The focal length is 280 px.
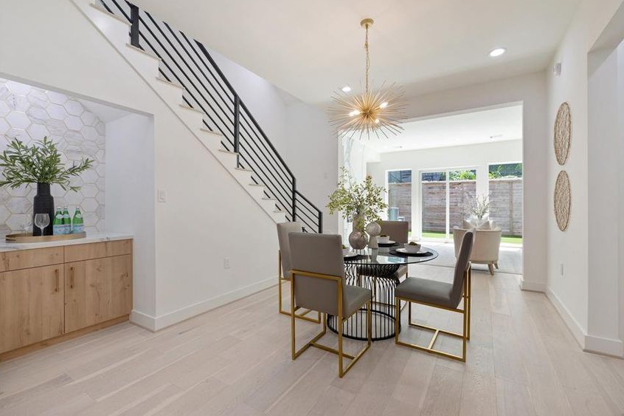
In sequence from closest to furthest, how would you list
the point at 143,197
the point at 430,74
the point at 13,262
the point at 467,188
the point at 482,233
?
the point at 13,262 → the point at 143,197 → the point at 430,74 → the point at 482,233 → the point at 467,188

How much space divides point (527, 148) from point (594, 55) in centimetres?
169

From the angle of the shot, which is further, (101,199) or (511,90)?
(511,90)

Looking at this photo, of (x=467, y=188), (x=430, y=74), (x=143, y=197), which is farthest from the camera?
(x=467, y=188)

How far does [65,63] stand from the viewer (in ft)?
6.79

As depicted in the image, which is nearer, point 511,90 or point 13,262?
point 13,262

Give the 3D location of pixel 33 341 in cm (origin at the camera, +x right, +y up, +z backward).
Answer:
(-222, -106, -222)

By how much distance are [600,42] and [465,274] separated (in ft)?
6.75

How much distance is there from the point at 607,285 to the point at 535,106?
2.53m

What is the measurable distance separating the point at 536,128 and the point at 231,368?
178 inches

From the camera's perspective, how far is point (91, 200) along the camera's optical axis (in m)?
3.06

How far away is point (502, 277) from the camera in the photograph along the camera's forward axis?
14.9ft

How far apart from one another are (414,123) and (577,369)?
4.62 metres

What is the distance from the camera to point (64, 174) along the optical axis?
2.52m

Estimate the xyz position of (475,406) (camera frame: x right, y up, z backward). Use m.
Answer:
(0.96, -1.16, -1.68)

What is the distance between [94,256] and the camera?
2.57 meters

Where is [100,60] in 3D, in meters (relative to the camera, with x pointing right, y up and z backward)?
(-1.74, 1.21, -2.27)

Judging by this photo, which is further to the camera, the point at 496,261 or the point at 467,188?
the point at 467,188

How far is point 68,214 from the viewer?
2604 mm

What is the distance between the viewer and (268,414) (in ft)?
5.31

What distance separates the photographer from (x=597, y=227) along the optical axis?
2.27 meters

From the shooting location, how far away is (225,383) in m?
1.89

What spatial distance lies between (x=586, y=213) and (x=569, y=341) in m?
1.10
